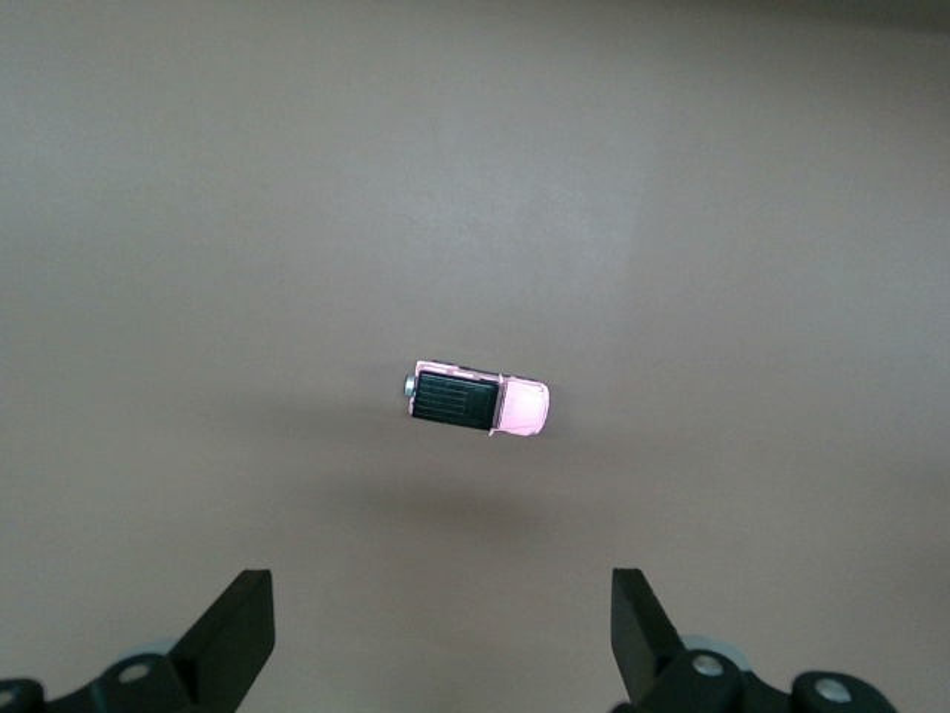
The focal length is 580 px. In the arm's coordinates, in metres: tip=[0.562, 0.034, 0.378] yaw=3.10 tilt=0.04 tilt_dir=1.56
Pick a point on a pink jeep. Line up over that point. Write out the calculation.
Pink jeep: at (453, 394)
Spot straight below the gripper: (467, 385)
Offset right in the picture: about -0.012 m
Offset up in the picture: about -0.007 m
Picture right, in the arm's axes = (cos(yaw), sin(yaw)) = (cos(3.10), sin(3.10)) = (-0.999, 0.042)
Picture up, in the arm's axes = (-sin(yaw), cos(yaw)) = (-0.042, -0.999)
Move = offset right * picture right + offset up * picture up = -0.012 * (-0.999, 0.042) + (-0.007) * (-0.042, -0.999) = (0.012, 0.006) m
Goal = tip + move = (0.562, 0.034) + (0.012, 0.006) = (0.574, 0.040) m
Length of the move = sqrt(0.012^2 + 0.006^2) = 0.013 m
Lined up to begin with (within 0.02 m)? 0.013 < 0.02, so yes
